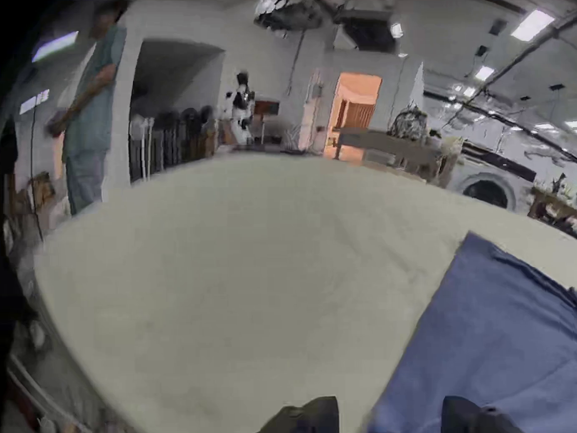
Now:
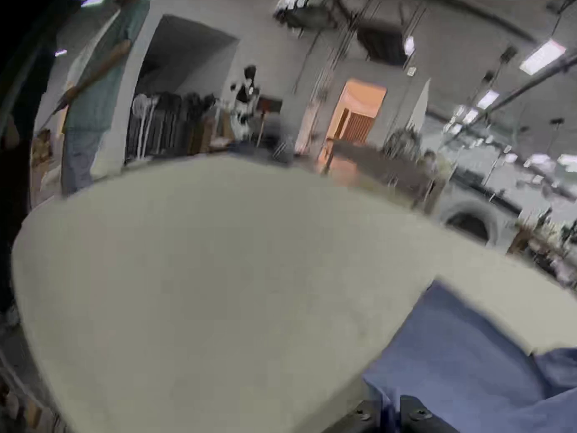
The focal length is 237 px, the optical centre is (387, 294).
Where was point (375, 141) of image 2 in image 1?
[378, 126]
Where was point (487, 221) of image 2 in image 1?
[503, 189]
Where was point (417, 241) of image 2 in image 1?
[442, 207]
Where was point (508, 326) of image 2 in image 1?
[545, 275]
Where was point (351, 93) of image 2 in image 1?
[346, 85]
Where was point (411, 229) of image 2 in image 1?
[434, 197]
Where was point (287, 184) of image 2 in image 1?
[306, 168]
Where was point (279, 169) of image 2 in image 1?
[289, 159]
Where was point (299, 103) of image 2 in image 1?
[296, 102]
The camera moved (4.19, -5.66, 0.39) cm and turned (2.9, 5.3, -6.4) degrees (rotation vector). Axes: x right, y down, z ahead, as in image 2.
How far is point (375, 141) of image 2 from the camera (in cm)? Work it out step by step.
Same point in image 1: (378, 126)
Lens distortion: too large to triangulate
Depth by eye ≈ 537.7 cm
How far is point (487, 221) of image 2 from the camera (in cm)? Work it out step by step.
Same point in image 1: (503, 189)
Lens distortion: too large to triangulate
Depth by eye ≈ 153.5 cm
